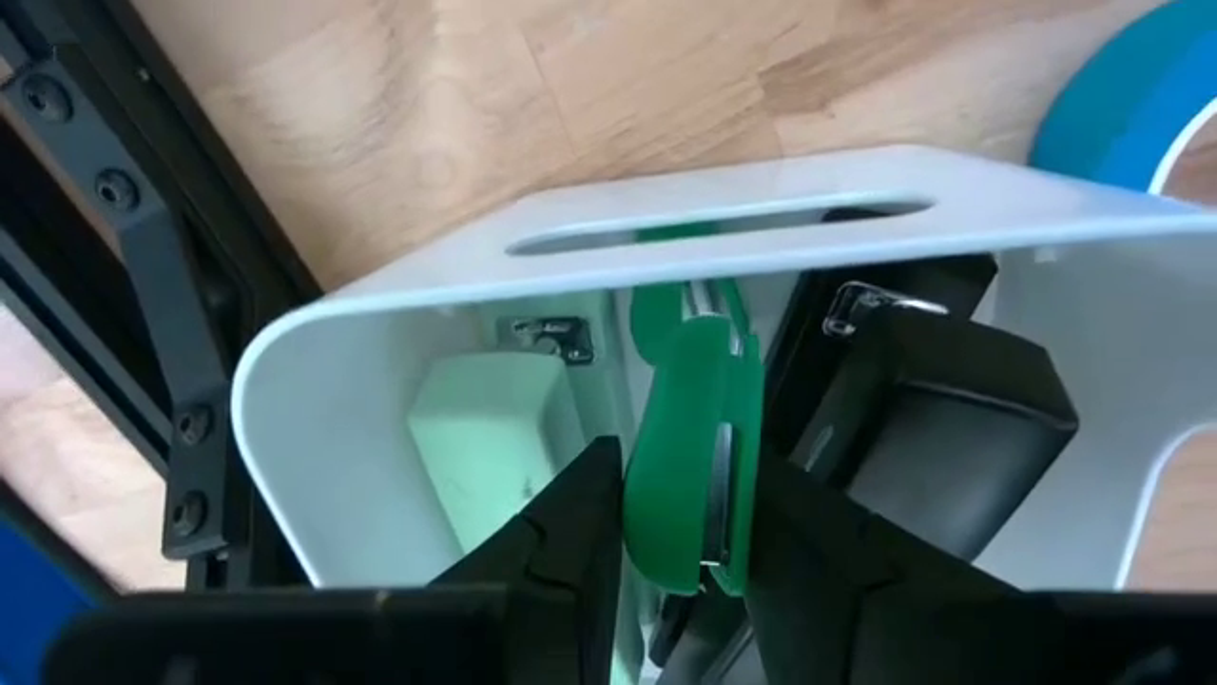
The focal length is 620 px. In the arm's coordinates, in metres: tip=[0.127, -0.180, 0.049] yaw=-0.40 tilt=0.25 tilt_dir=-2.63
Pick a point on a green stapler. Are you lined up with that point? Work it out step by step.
Green stapler: pixel (683, 448)
Spot straight below the gripper: (670, 456)
Error right in the picture ≈ 0.003 m
Error up in the picture ≈ 0.015 m
Picture right, in the arm's axes = (cos(yaw), sin(yaw)) = (cos(-0.40), sin(-0.40)) = (0.921, -0.389)
Picture up, in the arm's axes = (-sin(yaw), cos(yaw)) = (0.389, 0.921)
Move = error right · picture right + error up · picture up = 0.003 · (0.921, -0.389) + 0.015 · (0.389, 0.921) = (0.009, 0.013) m
Target = tip + move = (0.127, -0.180) + (0.009, 0.013) = (0.136, -0.167) m
Distance to move = √(0.009² + 0.013²) = 0.016 m
Lined up (within 0.02 m)? 0.016 < 0.02, so yes
